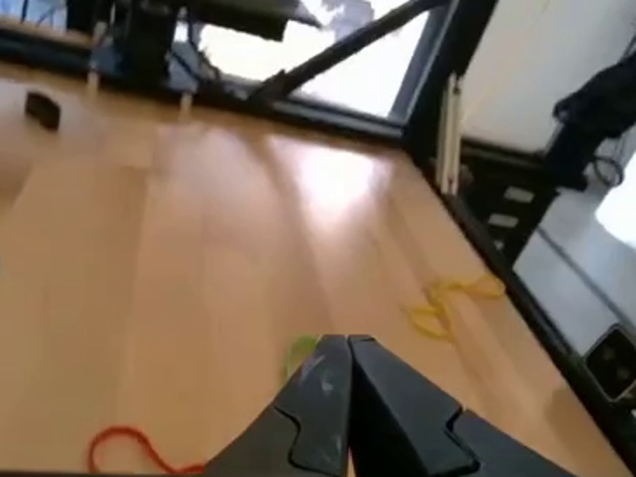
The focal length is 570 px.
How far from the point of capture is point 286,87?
71.4 cm

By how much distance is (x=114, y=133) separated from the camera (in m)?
0.548

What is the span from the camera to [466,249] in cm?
58.2

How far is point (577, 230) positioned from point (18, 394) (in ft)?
11.002

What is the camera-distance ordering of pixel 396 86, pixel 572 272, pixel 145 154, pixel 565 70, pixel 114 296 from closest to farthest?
pixel 114 296
pixel 145 154
pixel 396 86
pixel 572 272
pixel 565 70

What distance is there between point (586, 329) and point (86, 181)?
7.432ft

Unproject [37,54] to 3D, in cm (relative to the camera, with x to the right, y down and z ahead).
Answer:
(-31.6, -20.7, 61.9)

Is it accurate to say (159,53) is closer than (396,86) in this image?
Yes

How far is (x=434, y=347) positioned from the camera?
42.0 centimetres

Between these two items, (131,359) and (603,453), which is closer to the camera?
(131,359)

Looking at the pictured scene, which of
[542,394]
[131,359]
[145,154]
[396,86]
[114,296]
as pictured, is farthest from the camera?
[396,86]

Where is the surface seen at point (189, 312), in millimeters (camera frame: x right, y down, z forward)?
(-85, 49, 364)

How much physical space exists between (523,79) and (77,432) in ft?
10.522

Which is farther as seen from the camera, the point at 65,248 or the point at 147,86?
the point at 147,86

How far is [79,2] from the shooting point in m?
0.944

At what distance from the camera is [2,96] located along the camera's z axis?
0.540 m

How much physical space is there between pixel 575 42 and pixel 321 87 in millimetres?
2743

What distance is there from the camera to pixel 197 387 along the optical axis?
0.314 m

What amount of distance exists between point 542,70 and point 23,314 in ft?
10.530

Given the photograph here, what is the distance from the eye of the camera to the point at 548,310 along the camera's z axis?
1.687 feet

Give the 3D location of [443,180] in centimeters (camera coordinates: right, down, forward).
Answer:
(15.1, -7.0, 70.3)

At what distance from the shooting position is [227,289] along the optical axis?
0.398m

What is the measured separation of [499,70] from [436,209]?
8.745ft
